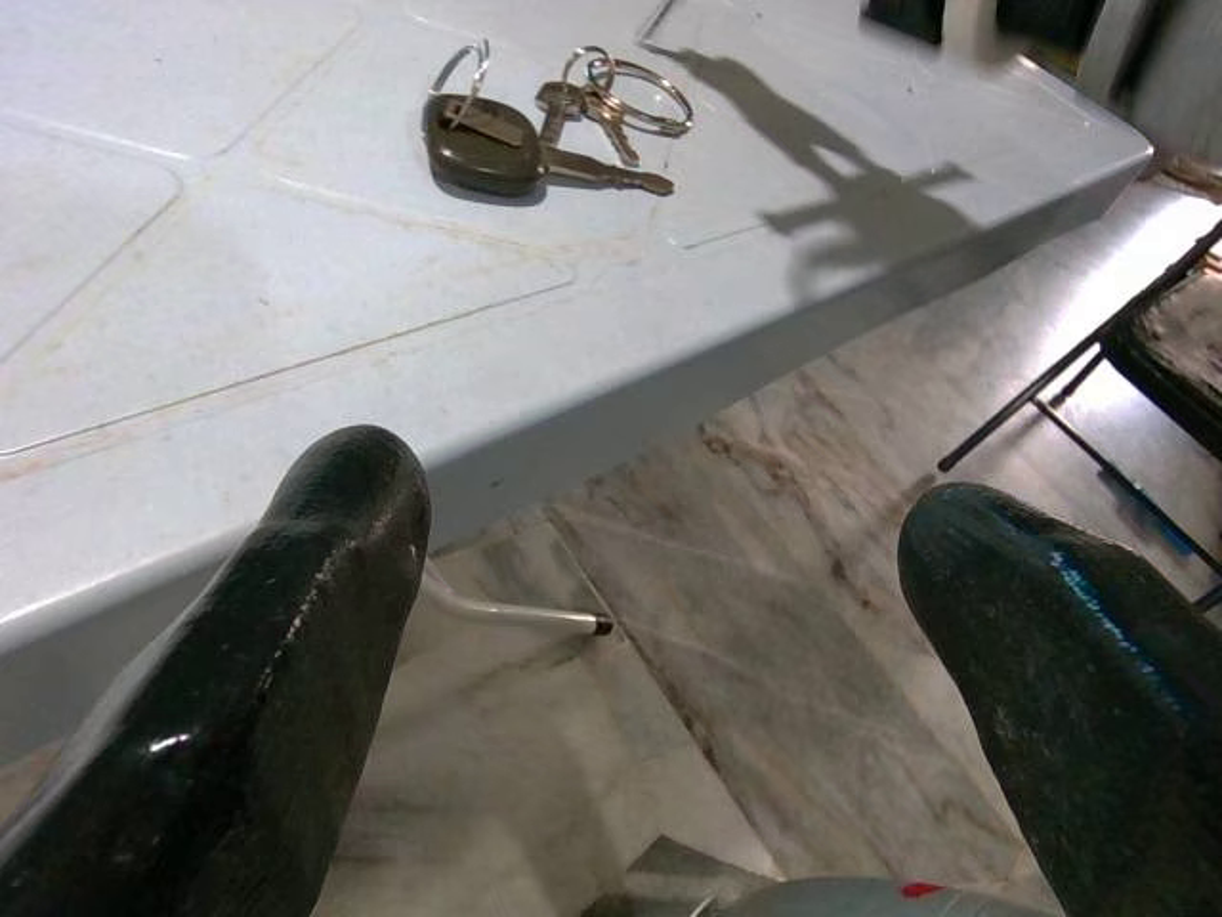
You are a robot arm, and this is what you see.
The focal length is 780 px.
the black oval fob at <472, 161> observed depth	21.1 cm
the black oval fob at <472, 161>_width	3.4 cm
